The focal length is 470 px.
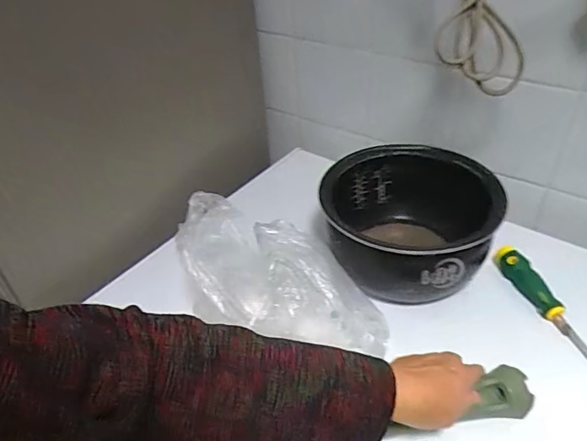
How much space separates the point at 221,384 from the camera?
363 mm

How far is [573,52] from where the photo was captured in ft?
2.015

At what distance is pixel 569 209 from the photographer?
707 mm

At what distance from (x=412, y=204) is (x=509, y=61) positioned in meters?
0.231

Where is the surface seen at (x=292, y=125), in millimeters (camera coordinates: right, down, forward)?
(-3, -189, 937)

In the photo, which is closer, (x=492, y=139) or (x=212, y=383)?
(x=212, y=383)

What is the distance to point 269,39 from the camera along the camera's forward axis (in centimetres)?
84.8

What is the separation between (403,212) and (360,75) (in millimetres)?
305

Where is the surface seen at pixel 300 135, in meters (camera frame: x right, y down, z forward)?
(0.014, -0.171, 0.950)

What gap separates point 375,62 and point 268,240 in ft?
1.412

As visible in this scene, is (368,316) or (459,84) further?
(459,84)

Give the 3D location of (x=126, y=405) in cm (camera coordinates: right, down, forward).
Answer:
(-11.8, 13.1, 33.2)

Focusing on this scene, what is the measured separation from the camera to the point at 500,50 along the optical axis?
55.9cm

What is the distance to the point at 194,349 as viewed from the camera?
14.43 inches

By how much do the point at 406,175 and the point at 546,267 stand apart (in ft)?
0.818

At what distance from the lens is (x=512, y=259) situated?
0.618m

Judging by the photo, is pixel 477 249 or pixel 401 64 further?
pixel 401 64

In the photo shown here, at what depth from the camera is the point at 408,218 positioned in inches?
28.10

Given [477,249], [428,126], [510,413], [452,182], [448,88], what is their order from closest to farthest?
1. [510,413]
2. [477,249]
3. [452,182]
4. [448,88]
5. [428,126]

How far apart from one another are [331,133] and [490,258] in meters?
0.401

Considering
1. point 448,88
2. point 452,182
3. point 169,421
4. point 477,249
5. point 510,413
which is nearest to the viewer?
point 169,421

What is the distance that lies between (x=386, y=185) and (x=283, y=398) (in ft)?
1.345

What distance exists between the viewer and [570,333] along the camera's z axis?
55.0cm
